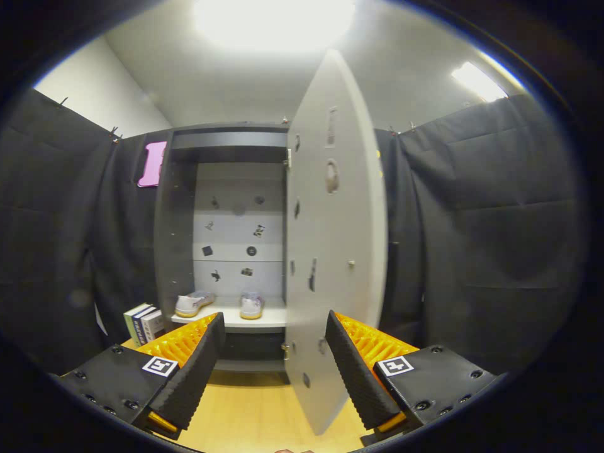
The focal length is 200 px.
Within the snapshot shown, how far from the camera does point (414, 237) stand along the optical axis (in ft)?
2.893

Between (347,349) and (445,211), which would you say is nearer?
(347,349)

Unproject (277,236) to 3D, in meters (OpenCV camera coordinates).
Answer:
(-0.106, 0.049, 0.893)

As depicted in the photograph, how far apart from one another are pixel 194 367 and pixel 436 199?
103.7cm

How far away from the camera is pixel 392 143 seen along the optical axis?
3.166ft

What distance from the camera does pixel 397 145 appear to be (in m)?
0.936

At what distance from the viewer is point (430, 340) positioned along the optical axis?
2.252 ft

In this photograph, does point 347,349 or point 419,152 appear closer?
point 347,349

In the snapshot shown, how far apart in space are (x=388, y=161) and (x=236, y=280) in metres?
1.028

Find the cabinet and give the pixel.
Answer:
(175, 220)

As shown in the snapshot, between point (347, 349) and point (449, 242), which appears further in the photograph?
point (449, 242)

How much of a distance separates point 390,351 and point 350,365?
0.025 metres

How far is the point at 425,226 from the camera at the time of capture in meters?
0.844

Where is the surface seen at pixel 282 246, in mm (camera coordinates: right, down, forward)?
(-84, 101, 896)

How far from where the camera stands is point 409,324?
2.703ft

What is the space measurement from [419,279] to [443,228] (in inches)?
12.02

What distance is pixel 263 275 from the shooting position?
2.882ft

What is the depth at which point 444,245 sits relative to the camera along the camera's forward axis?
29.74 inches
